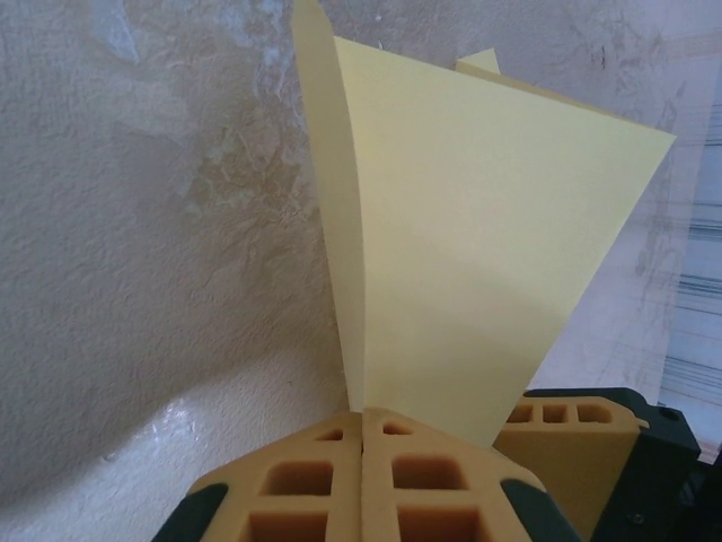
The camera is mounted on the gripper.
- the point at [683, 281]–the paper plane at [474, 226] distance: 23.2 in.
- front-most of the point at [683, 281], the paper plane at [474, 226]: The paper plane at [474, 226].
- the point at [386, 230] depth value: 4.6 in.
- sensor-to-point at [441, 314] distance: 4.9 in.
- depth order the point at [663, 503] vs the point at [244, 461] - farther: The point at [663, 503].
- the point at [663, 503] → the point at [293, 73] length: 6.5 in.
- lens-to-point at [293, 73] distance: 4.1 in.
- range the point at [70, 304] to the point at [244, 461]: 1.7 in.
